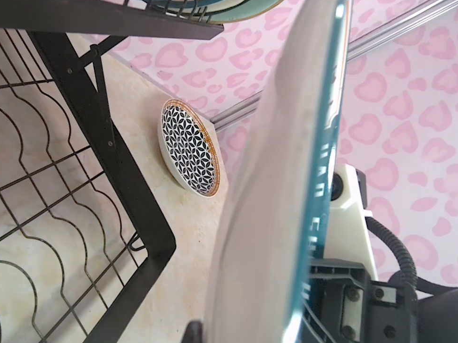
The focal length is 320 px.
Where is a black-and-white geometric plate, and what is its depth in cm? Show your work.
Location: (192, 148)
Endpoints: (179, 99), (199, 195)
Apparent span = √((199 - 179)² + (195 - 99)²) = 98 px
Real span ≈ 19.9 cm
Depth = focal length × real span / apparent span = 320 × 19.9 / 98 = 65.0 cm
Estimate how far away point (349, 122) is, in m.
0.78
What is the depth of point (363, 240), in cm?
22.8
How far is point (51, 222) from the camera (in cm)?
33.7
